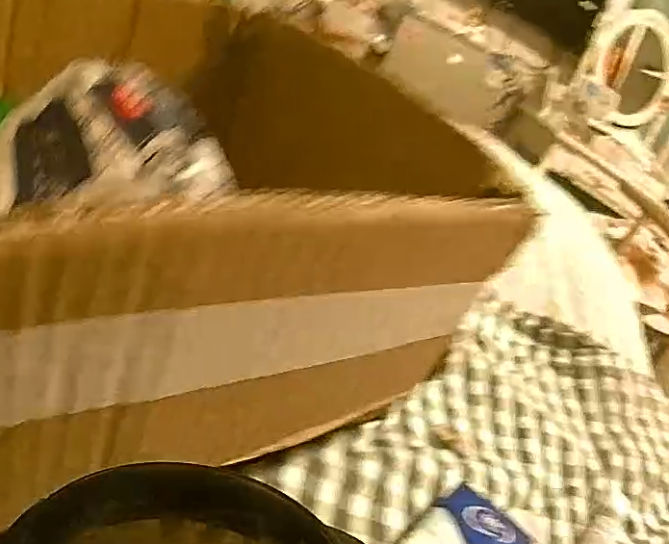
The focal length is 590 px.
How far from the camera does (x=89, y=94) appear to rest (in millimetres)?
195

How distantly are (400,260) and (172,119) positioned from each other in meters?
0.08

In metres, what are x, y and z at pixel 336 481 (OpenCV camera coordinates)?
(0.003, 0.094, 0.257)

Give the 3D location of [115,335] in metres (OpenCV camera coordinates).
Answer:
(-0.046, 0.013, 0.120)

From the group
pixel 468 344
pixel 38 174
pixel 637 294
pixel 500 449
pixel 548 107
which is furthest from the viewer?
pixel 548 107

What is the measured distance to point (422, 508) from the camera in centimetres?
27.5

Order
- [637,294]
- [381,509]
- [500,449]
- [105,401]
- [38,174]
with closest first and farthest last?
[105,401] < [38,174] < [381,509] < [500,449] < [637,294]

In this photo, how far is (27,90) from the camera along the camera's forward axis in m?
0.29

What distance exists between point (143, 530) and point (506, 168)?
0.22m

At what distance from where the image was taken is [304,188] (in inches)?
13.61

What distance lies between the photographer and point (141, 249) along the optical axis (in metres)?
0.11

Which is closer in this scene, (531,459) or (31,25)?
(31,25)

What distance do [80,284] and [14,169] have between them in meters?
0.11

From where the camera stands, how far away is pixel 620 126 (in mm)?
2186

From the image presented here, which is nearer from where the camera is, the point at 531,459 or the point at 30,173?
the point at 30,173

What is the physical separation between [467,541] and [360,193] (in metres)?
0.18

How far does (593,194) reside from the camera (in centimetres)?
197.7

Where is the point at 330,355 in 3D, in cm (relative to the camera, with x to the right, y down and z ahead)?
(-0.1, 2.7, 19.3)

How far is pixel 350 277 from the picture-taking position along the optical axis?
0.556 ft

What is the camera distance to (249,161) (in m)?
0.37

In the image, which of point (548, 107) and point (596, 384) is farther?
point (548, 107)

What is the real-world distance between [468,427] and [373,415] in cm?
9.4

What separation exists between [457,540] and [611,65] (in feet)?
7.90
